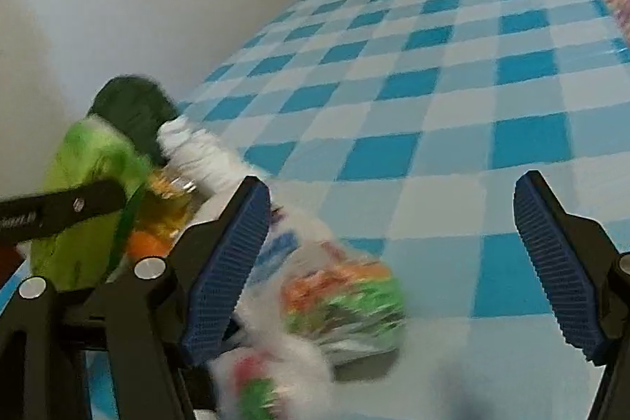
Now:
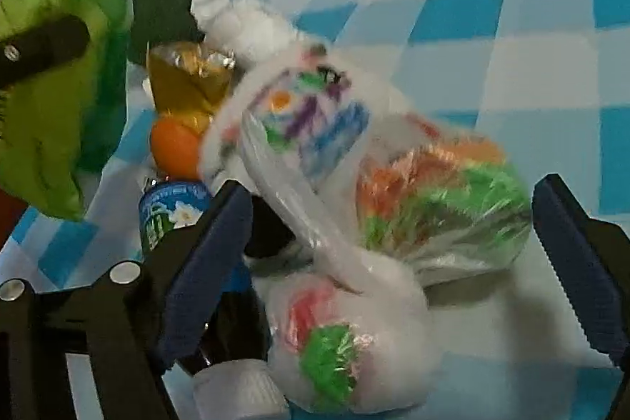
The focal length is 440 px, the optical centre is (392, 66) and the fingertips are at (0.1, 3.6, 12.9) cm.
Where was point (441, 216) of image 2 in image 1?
[340, 314]
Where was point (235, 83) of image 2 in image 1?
[195, 207]
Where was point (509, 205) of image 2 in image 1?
[389, 308]
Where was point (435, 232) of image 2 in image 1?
[336, 325]
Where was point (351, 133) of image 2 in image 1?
[282, 255]
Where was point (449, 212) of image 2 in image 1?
[346, 311]
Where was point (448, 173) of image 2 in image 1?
[345, 286]
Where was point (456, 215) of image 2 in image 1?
[351, 313]
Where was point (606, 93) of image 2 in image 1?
[490, 224]
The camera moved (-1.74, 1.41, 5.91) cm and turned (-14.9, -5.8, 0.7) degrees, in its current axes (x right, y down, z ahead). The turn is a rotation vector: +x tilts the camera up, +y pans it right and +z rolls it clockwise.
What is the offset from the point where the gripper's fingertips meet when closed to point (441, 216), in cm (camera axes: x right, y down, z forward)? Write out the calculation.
Match in image 1: (340, 314)
Lens distortion: too large to triangulate
Depth: about 11.8 cm
Right of the camera: about 1.4 cm
Down from the camera: about 4.2 cm
From the fingertips = (right, down, depth) - fingertips = (1.4, 4.2, 11.8) - (0.1, 3.6, 12.9) = (1.3, 0.6, -1.1) cm
Between the fingers? yes
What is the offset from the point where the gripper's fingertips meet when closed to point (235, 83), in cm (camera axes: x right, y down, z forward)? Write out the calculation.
Match in image 1: (195, 207)
Lens distortion: too large to triangulate
Depth: about 27.5 cm
Right of the camera: about -10.3 cm
Down from the camera: about 1.1 cm
From the fingertips = (right, down, depth) - fingertips = (-10.3, 1.1, 27.5) - (0.1, 3.6, 12.9) = (-10.4, -2.5, 14.6) cm
Between the fingers? no
